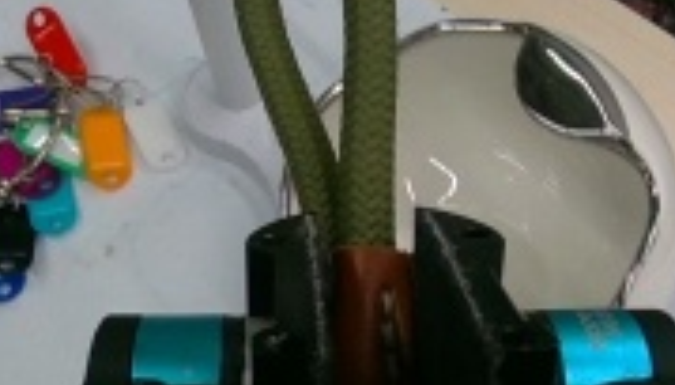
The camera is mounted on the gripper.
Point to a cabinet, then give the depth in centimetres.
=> I can't answer that: there isn't a cabinet in the photo.
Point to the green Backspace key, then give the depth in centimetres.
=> The camera can't see the green Backspace key from here.
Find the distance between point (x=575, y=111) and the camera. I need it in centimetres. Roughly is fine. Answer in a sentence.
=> I'd estimate 25 cm.
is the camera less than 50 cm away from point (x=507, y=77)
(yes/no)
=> yes
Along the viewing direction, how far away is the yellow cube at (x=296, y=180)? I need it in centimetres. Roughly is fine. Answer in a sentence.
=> I can't find the yellow cube in this picture.
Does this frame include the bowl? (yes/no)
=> yes
